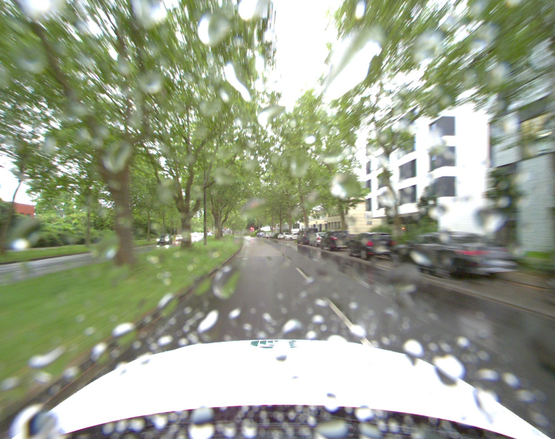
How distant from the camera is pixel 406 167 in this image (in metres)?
36.3

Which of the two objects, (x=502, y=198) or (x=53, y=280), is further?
(x=502, y=198)

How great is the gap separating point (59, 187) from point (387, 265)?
3423 centimetres

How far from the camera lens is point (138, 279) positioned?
8110 mm

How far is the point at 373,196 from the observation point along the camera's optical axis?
45928mm

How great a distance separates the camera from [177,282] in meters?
7.63

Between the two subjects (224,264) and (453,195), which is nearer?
(224,264)

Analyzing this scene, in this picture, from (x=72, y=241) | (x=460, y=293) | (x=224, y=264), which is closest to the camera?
(x=460, y=293)

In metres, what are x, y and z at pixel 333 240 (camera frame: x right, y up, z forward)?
(4.20, -1.66, 21.65)

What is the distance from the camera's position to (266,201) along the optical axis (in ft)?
192

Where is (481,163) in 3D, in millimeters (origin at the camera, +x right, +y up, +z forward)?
(20700, 5576, 29624)

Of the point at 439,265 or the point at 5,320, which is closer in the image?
the point at 5,320

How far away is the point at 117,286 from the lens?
22.4 feet

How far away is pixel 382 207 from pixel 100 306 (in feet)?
141

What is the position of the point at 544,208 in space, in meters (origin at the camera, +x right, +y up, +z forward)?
(17.62, 0.69, 19.23)

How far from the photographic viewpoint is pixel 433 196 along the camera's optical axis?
26.3 metres

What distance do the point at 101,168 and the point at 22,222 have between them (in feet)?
100

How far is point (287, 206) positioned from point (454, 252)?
5079cm

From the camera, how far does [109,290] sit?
635 centimetres

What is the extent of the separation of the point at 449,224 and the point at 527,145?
63.3ft

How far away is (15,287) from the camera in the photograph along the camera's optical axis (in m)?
6.59

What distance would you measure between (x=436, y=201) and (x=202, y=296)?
83.2ft

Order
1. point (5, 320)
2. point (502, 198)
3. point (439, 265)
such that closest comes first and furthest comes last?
point (5, 320) < point (439, 265) < point (502, 198)
